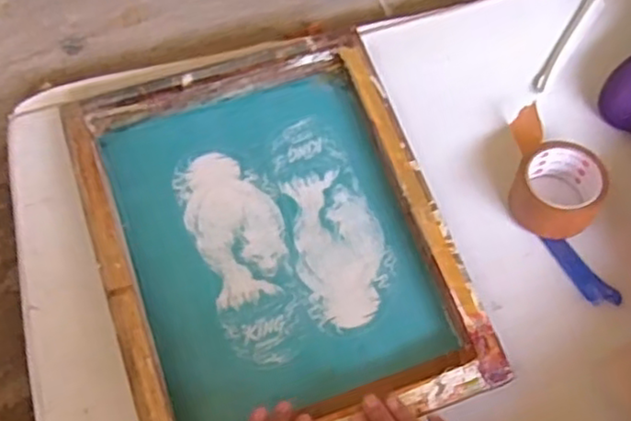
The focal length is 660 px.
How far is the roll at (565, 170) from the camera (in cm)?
74.8
